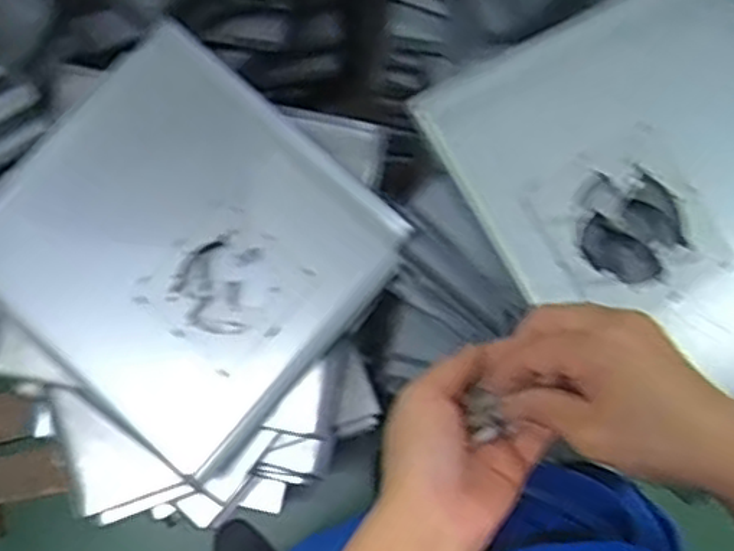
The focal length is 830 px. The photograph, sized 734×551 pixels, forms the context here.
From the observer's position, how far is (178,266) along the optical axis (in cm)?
80.4

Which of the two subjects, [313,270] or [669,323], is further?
[313,270]

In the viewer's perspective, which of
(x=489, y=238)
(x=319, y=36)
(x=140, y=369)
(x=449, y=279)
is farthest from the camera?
(x=319, y=36)

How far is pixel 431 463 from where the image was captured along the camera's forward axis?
42.3 cm

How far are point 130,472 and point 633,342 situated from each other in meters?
0.589

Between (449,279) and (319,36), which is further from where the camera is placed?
(319,36)

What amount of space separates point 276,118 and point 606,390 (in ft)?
1.615

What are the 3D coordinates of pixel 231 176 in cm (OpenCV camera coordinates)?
(-13.5, -9.8, 81.8)

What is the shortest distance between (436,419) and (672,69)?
0.388 metres

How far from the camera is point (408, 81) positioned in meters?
1.038

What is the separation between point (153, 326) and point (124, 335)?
0.093 ft

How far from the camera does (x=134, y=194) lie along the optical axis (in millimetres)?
811

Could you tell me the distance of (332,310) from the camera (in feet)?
2.658

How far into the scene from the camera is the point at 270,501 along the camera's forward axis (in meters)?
1.134

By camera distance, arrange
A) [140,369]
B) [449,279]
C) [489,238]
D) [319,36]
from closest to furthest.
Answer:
[489,238]
[449,279]
[140,369]
[319,36]

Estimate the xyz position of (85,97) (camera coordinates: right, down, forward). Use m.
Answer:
(-0.282, -0.178, 0.826)

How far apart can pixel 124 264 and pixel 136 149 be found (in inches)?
4.53

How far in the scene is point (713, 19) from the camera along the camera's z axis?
0.680 metres

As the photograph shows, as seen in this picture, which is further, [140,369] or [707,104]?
[140,369]

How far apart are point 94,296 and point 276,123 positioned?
24.4 centimetres

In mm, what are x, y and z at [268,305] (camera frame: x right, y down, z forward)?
(-97, 29, 811)

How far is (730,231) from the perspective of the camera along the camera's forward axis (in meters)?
0.670

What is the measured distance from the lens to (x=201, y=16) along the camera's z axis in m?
0.965
